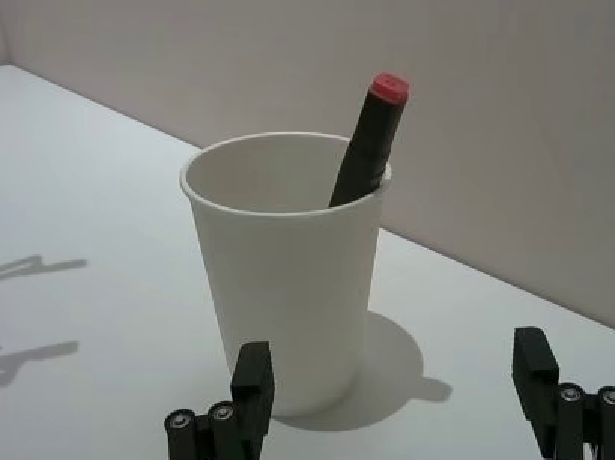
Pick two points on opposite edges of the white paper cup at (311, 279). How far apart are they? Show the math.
True size ≈ 12.8 cm
Opposite edges: (274, 132), (342, 397)
Apparent size = √((342 - 274)² + (397 - 132)²) = 274 px
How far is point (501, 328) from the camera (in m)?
0.326
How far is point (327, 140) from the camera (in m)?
0.277
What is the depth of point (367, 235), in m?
0.240
